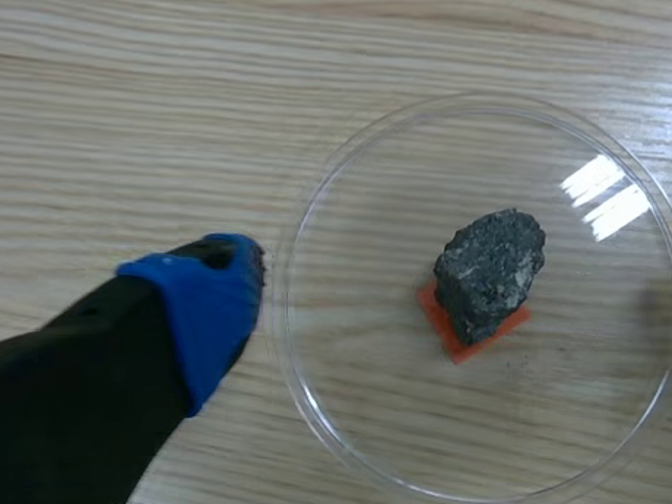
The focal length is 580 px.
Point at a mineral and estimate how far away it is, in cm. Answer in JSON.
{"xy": [488, 273], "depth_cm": 11.7}
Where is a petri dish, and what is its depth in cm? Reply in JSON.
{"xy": [368, 377], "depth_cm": 13.8}
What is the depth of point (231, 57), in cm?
15.0
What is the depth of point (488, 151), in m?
0.141
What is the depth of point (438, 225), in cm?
14.0
